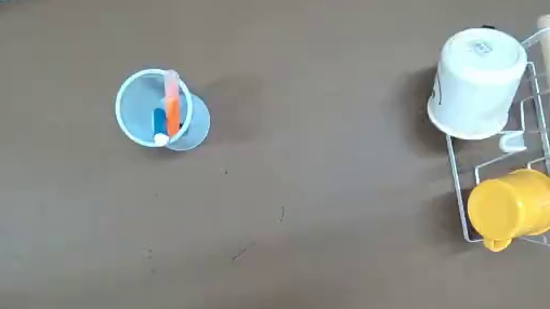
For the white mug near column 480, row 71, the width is 8.4 centimeters.
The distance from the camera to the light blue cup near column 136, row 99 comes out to 50.5 centimeters.
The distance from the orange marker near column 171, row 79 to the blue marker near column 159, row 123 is 7.2 centimeters.
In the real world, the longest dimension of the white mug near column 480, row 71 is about 12.1 centimeters.
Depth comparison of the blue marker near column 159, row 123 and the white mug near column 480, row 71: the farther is the blue marker.
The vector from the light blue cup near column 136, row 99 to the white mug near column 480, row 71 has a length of 39.3 centimeters.
